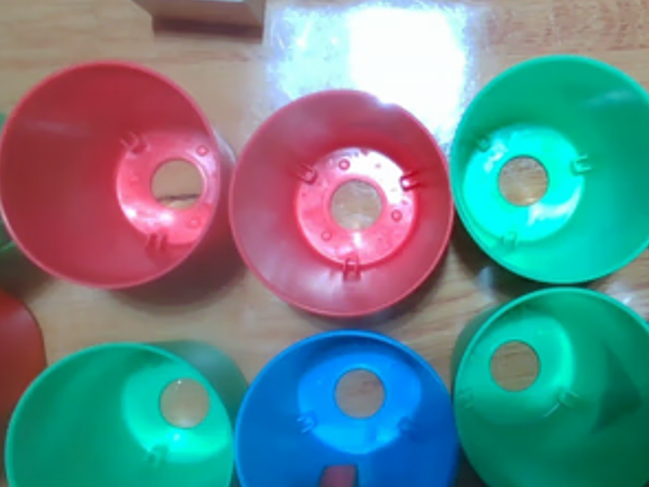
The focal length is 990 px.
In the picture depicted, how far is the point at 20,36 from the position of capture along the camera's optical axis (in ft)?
1.430

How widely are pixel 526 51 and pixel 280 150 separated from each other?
12.3 centimetres

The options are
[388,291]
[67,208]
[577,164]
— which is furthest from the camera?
[577,164]

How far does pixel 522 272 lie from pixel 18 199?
0.175 metres

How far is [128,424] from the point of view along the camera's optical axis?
435 mm

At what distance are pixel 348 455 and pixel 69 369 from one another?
127 mm

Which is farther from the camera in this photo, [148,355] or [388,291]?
[148,355]

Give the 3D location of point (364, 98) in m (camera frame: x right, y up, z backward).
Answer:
(0.013, 0.049, -0.337)

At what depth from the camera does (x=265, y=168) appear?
369mm

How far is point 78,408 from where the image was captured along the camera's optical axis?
1.290 ft

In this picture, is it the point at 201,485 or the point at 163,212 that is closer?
the point at 201,485

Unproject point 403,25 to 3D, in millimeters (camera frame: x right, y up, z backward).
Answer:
(34, 93, -423)

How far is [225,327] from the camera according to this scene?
433mm

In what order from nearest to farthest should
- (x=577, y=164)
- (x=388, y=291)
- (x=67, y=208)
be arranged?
(x=388, y=291)
(x=67, y=208)
(x=577, y=164)

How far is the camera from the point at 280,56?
0.428 meters

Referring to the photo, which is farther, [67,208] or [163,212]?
[163,212]

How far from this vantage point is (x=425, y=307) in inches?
16.77

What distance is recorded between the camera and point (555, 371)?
0.418m

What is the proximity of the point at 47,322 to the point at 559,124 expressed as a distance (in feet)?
0.767

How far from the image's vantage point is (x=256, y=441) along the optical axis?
0.362 m

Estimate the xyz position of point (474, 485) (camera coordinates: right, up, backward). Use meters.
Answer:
(0.064, -0.104, -0.425)

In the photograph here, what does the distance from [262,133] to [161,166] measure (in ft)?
0.347

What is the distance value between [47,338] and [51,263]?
99 millimetres
